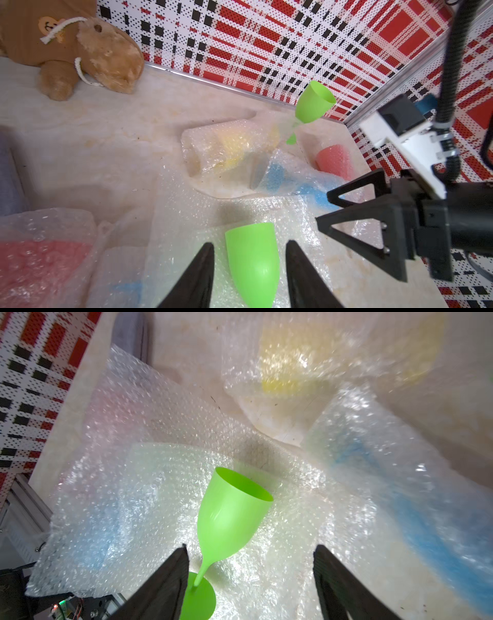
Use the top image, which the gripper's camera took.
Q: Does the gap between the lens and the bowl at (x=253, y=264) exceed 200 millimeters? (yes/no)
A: Yes.
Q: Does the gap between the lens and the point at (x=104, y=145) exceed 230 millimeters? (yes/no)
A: Yes.
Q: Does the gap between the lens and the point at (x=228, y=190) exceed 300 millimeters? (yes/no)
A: Yes.
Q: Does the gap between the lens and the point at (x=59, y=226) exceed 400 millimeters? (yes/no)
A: No.
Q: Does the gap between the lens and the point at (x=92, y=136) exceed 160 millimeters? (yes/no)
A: Yes.
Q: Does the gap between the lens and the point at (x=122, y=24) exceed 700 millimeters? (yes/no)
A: No.
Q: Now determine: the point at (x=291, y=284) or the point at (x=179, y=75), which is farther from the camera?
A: The point at (x=179, y=75).
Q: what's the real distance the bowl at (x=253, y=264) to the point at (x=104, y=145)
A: Around 313 millimeters.
